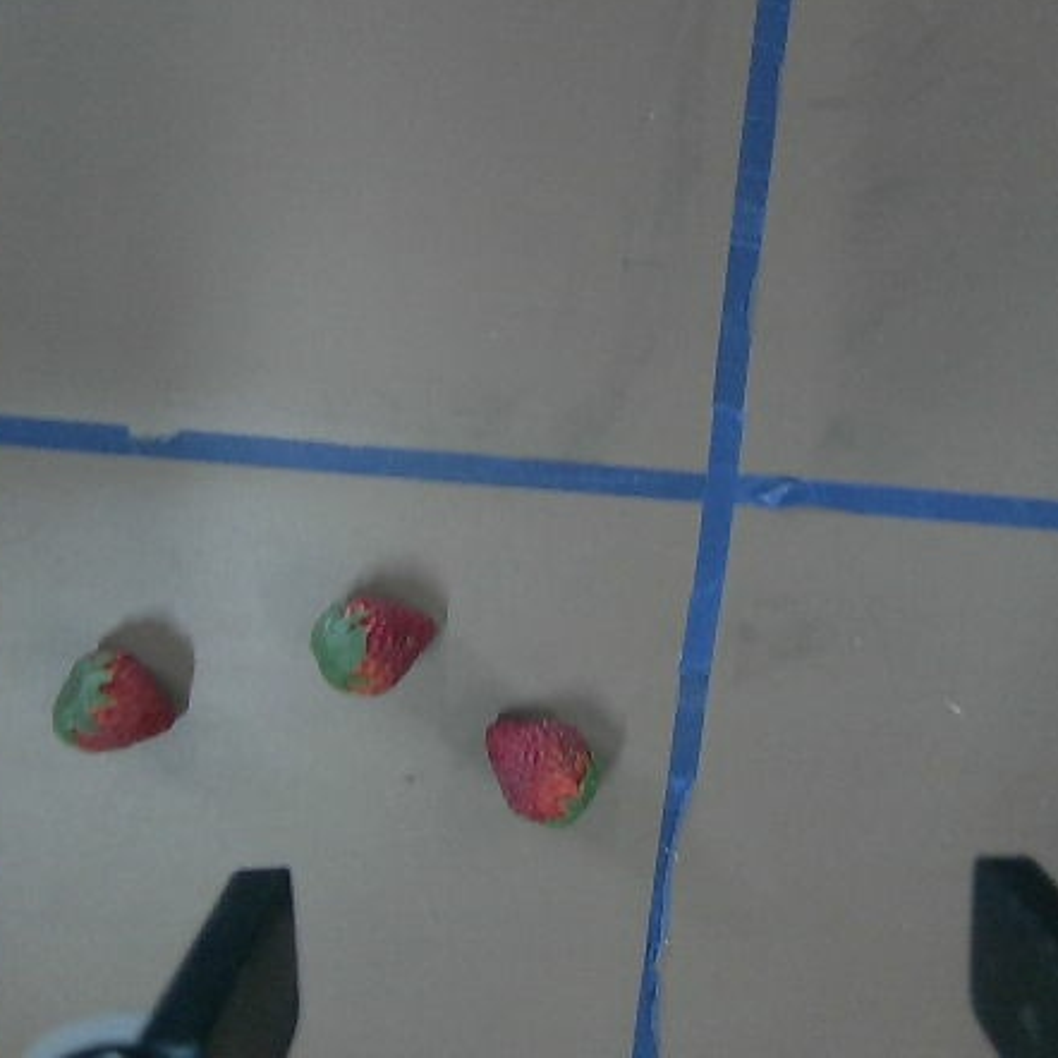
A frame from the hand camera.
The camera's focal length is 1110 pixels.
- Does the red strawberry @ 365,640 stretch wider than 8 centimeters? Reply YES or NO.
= NO
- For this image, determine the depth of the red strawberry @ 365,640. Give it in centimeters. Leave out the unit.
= 33.7
